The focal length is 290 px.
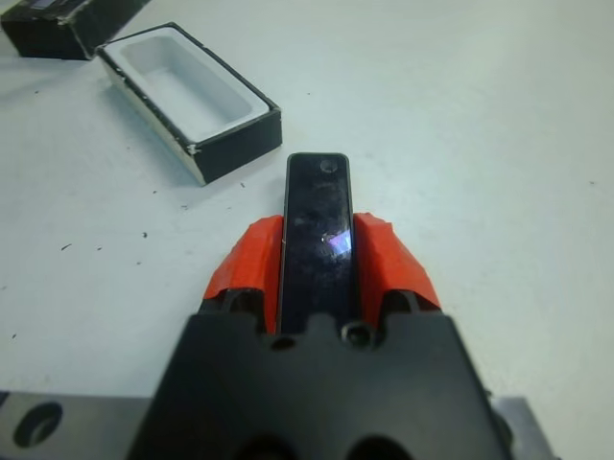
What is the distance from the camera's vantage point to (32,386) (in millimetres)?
89

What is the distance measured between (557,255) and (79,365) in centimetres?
19.2

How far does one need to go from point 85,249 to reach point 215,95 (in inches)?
3.90

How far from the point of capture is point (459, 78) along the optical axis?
196mm

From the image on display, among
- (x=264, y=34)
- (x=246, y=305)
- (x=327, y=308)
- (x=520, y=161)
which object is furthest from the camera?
(x=264, y=34)

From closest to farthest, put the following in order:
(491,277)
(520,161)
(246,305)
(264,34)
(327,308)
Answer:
(246,305) → (327,308) → (491,277) → (520,161) → (264,34)

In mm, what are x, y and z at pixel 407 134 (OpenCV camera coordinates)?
(52, -64, 162)

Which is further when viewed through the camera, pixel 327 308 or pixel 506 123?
pixel 506 123

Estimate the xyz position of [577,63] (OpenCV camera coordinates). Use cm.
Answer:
(21.0, -14.8, 22.2)

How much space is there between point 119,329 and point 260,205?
0.235ft

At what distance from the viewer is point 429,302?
7.2 cm

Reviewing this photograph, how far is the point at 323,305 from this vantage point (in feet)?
0.320

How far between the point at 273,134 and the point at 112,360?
0.115 m

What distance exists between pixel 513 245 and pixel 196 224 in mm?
140

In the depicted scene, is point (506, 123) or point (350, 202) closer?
point (350, 202)

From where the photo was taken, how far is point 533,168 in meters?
0.154

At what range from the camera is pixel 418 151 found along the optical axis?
155 mm

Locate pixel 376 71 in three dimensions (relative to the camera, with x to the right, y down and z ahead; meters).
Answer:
(0.041, -0.120, 0.193)

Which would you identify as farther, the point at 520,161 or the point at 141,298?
the point at 520,161

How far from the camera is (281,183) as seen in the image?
0.138 m

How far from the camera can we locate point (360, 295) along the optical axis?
0.100 m

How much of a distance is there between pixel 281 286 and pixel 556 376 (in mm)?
103

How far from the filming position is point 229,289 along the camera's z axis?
75mm
